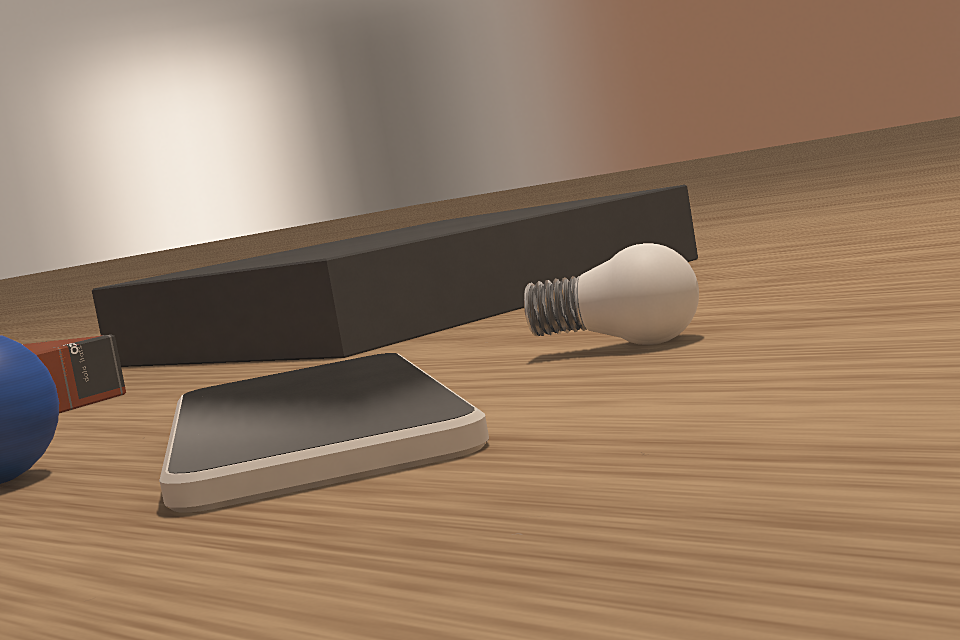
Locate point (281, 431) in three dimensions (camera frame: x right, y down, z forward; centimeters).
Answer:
(-4.5, 2.5, 29.1)

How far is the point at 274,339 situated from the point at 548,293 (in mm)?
162

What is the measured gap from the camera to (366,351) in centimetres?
49.1

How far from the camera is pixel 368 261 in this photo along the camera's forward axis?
0.493 meters

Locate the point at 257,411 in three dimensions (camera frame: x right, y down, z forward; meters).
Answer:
(-0.056, 0.023, 0.328)

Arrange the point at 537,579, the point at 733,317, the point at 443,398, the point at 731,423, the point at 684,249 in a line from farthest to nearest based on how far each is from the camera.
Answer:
1. the point at 684,249
2. the point at 733,317
3. the point at 443,398
4. the point at 731,423
5. the point at 537,579

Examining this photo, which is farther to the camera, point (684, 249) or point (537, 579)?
point (684, 249)

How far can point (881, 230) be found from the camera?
2.067 ft

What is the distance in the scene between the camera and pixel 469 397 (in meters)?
0.345

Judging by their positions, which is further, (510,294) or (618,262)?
(510,294)

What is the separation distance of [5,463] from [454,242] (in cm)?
23.9

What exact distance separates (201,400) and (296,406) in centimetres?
5.4

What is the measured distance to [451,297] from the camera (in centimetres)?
52.3

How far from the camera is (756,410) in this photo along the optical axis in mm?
267

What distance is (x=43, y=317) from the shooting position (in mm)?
1236

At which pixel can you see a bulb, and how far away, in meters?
(619,298), 0.371 meters

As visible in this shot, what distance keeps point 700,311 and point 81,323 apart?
0.698 m

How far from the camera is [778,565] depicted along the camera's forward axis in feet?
0.555
